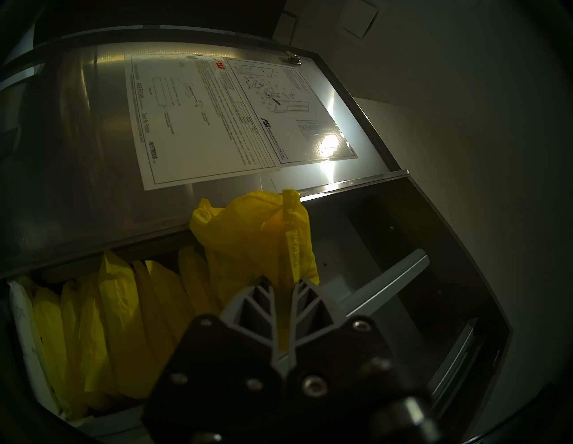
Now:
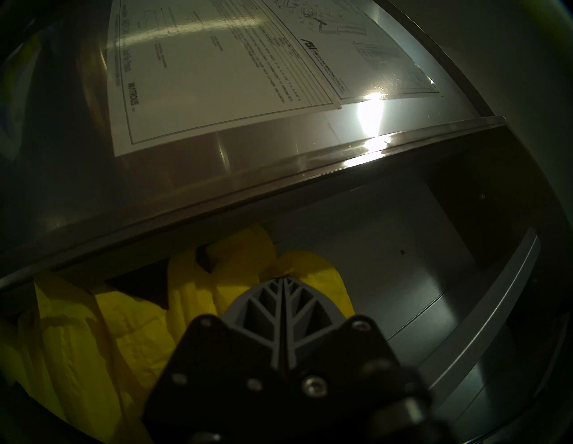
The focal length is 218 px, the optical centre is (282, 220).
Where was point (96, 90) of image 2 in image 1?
[126, 142]
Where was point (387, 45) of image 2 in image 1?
[323, 119]
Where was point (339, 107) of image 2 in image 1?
[279, 169]
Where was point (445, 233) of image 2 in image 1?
[360, 254]
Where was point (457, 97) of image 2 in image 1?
[370, 157]
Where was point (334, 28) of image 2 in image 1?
[285, 108]
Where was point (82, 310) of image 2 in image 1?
[129, 271]
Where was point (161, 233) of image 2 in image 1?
[179, 234]
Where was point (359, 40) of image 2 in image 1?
[301, 117]
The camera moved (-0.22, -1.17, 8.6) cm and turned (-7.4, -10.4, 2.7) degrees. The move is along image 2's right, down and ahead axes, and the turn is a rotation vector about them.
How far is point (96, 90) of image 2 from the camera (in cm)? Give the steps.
In image 1: (126, 142)
Lens distortion: too large to triangulate
Depth ≈ 10.0 cm
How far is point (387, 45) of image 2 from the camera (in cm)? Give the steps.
In image 1: (323, 119)
Lens distortion: too large to triangulate
Depth ≈ 19.3 cm
